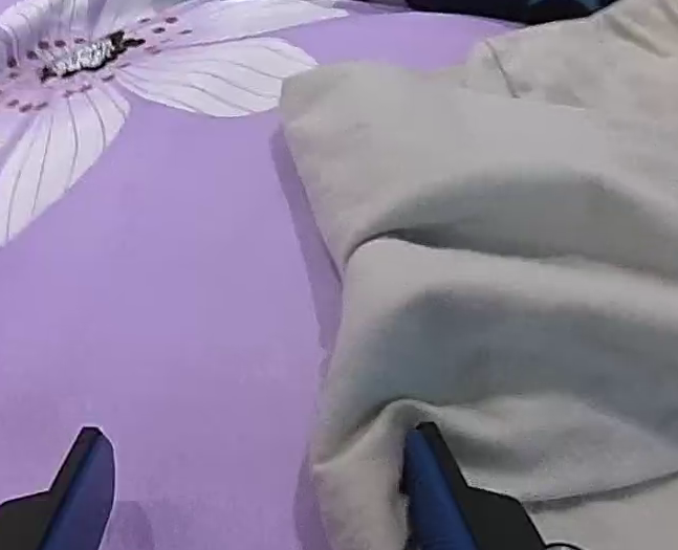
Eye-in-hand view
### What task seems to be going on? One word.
Folding

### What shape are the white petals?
Long and rounded, like teardrops

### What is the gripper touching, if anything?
Beige fabric, with its right finger

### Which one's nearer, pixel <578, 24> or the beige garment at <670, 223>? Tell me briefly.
The beige garment at <670, 223> sits closer.

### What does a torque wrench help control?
How tightly a bolt is fastened

